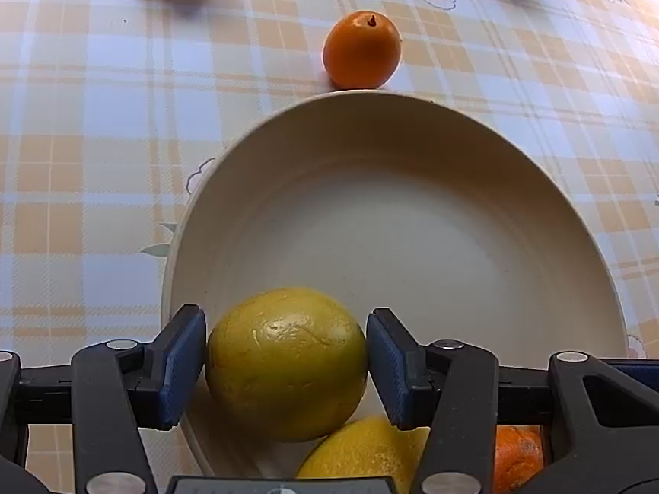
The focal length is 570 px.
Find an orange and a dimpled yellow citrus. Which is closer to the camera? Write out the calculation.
Orange: at (363, 46), depth ≈ 24.3 cm
Dimpled yellow citrus: at (287, 355), depth ≈ 13.2 cm
Comparison: 13.2 < 24.3
Closer: dimpled yellow citrus
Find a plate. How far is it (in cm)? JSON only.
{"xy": [367, 197], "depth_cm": 23.4}
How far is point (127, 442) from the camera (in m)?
0.07
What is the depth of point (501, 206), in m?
0.25
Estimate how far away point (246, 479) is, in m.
0.06
